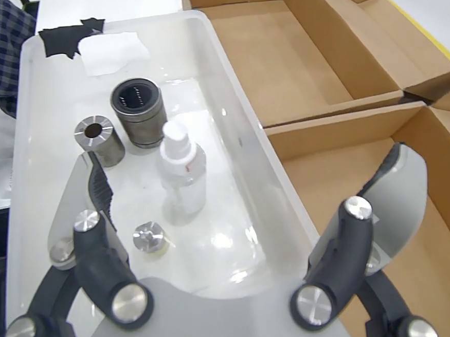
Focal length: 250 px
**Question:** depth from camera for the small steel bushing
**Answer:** ~24.5 centimetres.

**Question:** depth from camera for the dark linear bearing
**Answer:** ~24.3 centimetres.

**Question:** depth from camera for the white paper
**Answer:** ~28.4 centimetres.

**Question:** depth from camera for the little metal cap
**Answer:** ~20.5 centimetres.

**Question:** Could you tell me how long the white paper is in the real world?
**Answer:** ~7.1 centimetres.

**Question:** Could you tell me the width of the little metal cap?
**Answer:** ~2.5 centimetres.

